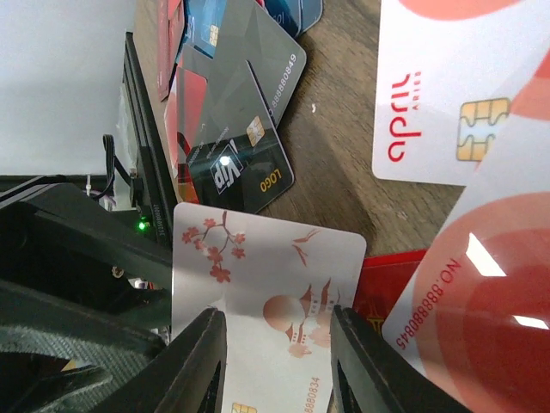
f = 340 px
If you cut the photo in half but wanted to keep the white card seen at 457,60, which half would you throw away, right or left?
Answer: left
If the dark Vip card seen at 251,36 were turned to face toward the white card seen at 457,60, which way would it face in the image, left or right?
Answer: right
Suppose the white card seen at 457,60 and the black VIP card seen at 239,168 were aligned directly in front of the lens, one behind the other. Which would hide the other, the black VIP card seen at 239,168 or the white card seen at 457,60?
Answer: the white card
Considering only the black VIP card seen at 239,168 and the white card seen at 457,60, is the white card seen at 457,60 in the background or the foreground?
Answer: the foreground
